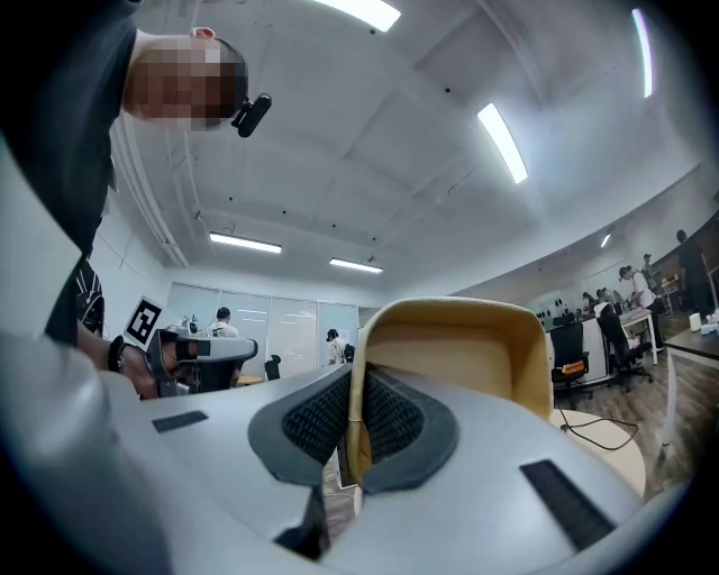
measured depth of point (287, 365): 3.4 m
distance point (289, 257) to point (322, 206): 1.7 m
which farther point (327, 245) vs point (322, 206): point (327, 245)
sensor-to-point (237, 184) distance: 2.4 m
depth at point (289, 257): 4.2 m
point (409, 271) depth estimate: 4.6 m
point (290, 259) depth estimate: 4.2 m
